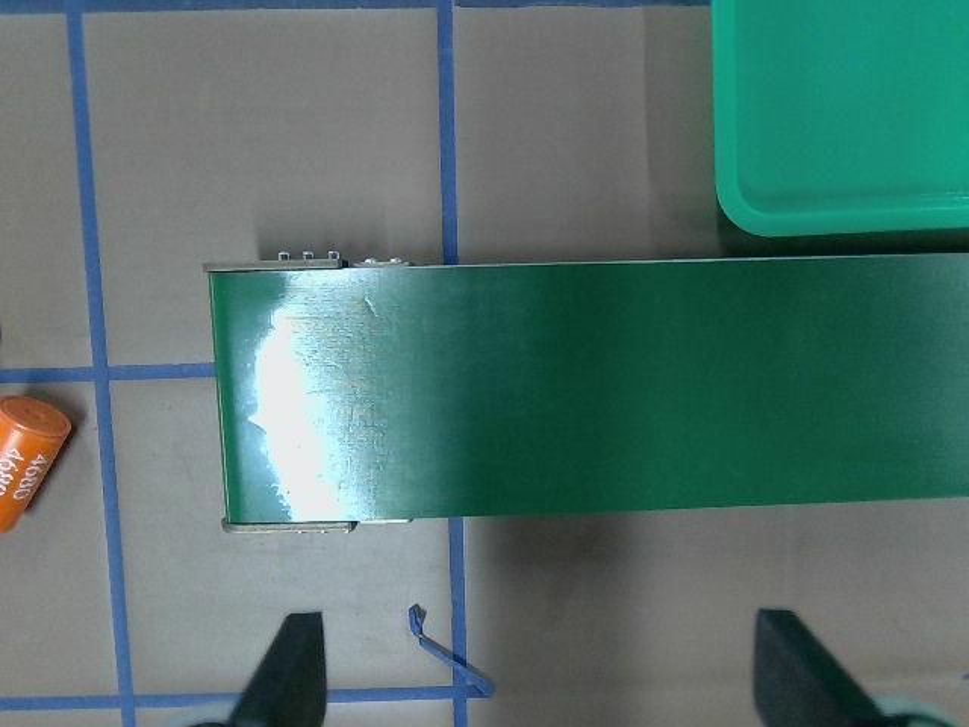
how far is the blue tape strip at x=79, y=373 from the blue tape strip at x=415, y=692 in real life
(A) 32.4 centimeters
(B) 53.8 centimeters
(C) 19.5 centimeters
(A)

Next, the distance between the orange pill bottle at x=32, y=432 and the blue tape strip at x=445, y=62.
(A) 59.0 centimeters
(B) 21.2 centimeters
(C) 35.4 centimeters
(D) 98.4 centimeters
(C)

